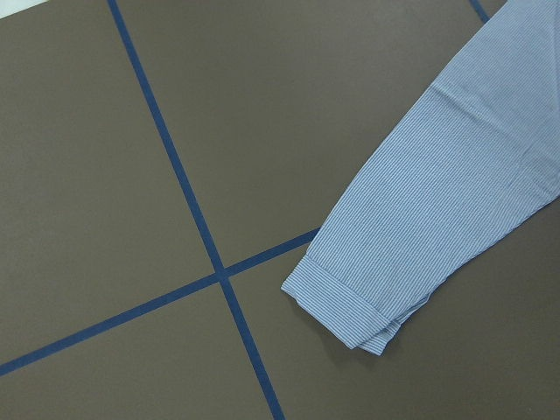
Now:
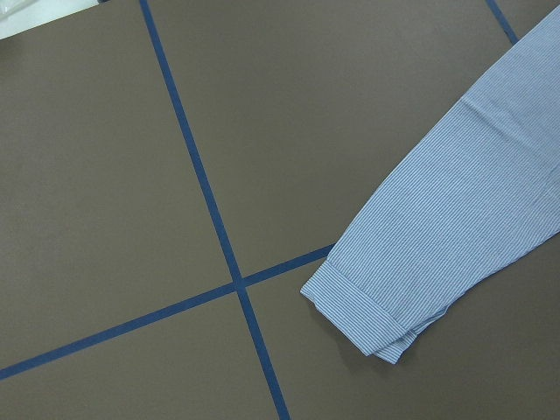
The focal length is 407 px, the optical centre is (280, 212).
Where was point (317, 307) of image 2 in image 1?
[299, 303]
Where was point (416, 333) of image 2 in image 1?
[399, 323]
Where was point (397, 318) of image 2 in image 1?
[380, 309]
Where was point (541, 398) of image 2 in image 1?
[525, 379]
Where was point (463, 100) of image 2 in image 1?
[433, 86]
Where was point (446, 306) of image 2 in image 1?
[428, 294]
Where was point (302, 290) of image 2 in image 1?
[283, 287]
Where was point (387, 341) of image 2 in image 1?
[371, 333]
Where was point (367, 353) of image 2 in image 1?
[351, 347]
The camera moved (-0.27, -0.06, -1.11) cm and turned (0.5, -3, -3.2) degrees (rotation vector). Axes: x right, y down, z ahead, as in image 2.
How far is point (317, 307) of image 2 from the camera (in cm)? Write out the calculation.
In image 1: (299, 303)
Lens distortion: small
Corrected for the turn = (299, 303) rotated by (-0.5, 3, 3.2) degrees = (315, 309)
Shift in x = 315 - 317 = -2 px, too small to triangulate
Depth: about 41.3 cm
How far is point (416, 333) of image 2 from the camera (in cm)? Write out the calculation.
In image 1: (399, 323)
Lens distortion: small
Corrected for the turn = (399, 323) rotated by (-0.5, 3, 3.2) degrees = (416, 336)
Shift in y = 336 - 333 = 3 px, too small to triangulate
Depth: about 40.8 cm
